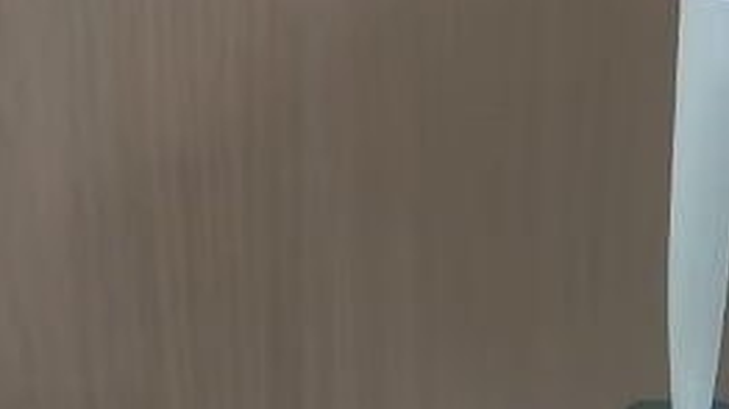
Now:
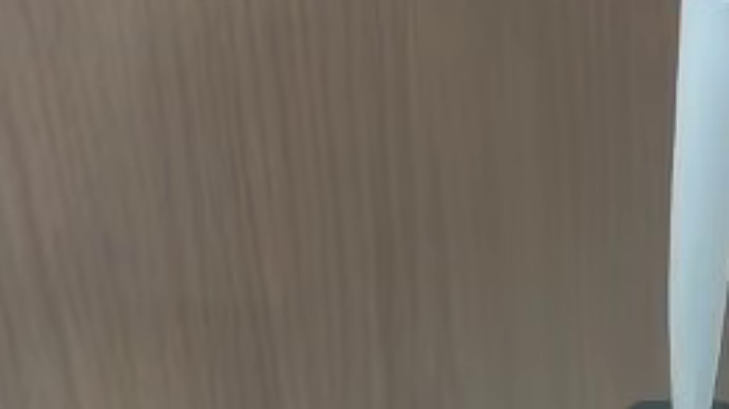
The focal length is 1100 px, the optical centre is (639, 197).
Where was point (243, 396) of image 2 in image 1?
out of view
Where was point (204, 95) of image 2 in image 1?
[121, 230]
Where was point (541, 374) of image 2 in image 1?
out of view
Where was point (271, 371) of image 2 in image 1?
out of view
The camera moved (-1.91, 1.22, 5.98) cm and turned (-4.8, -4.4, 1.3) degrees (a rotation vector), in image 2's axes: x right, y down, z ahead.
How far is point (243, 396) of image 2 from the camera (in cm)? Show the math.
Same point in image 1: out of view, so can't triangulate
Estimated depth: about 32.6 cm
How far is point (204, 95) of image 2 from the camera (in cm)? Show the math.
Same point in image 1: (121, 230)
Lens distortion: small
Corrected for the turn = (121, 230) rotated by (4.8, 4.4, -1.3) degrees = (220, 149)
Parallax in y = 149 - 95 = 54 px
Pixels from centre = 149 - 197 = -48 px
Depth = (focal length * move down - pixels from centre * move ahead) / parallax = (1100 * 1.22 - (-48) * 5.98) / 54 = (1342 - (-287.04)) / 54 = 1629.04 / 54 = 30.2 cm
